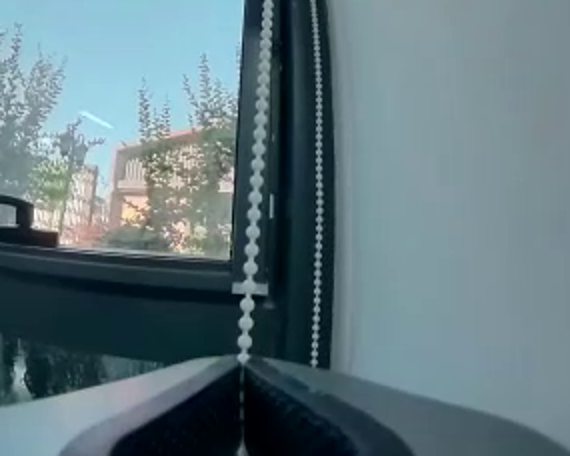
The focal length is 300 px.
Quick one: depth of the spot at <7, 307>? In inches, please. No need to be exact. Say it as you would aloud.
Answer: Ten inches.
Work out how far the spot at <179, 447> is from the camera's viewpoint. In inches, please. No need to be exact. Say it as you would aloud.
Answer: Three inches.
what is distance of the spot at <137, 299> to the camera
In inches, please. No need to be exact. Say it as you would aloud.
Answer: Ten inches.
How far is the spot at <333, 211> from where the picture was taken? In inches, please. No need to be exact. Say it as you would aloud.
Answer: Ten inches.
Under 6 inches from the camera, the spot at <235, 271>?
Answer: No.
So how far is the spot at <235, 271> from the spot at <333, 211>? In inches, please. No need to be exact. Say it as you would aloud.
Answer: Four inches.
What's the camera depth reading for the spot at <81, 351>? In inches, please. No need to be exact. Say it as you would aloud.
Answer: Ten inches.
